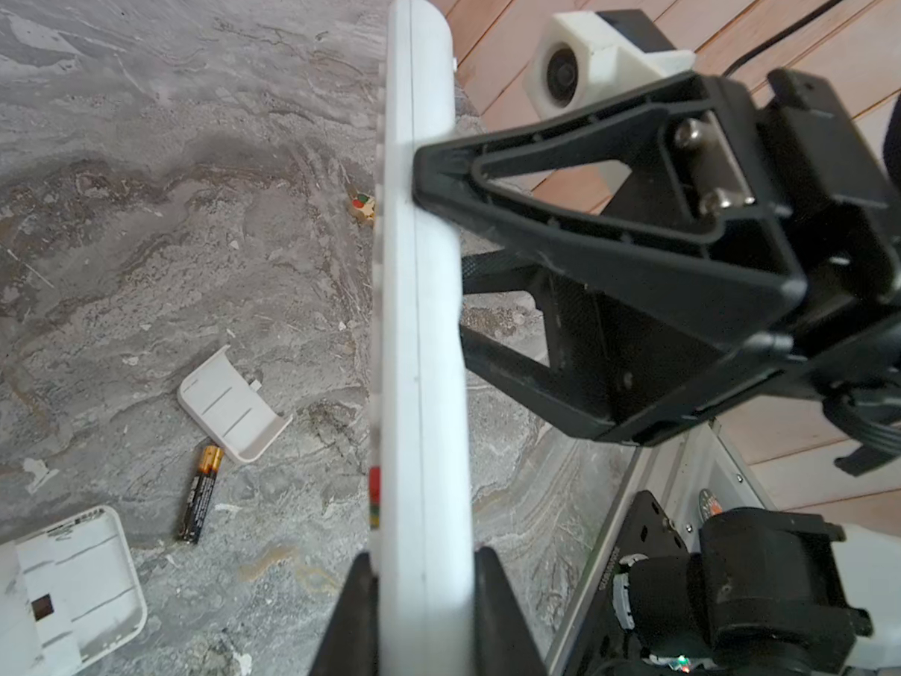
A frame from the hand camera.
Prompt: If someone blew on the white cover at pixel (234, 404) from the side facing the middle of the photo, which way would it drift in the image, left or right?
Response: left

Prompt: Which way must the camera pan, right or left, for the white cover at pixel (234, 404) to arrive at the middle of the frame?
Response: left

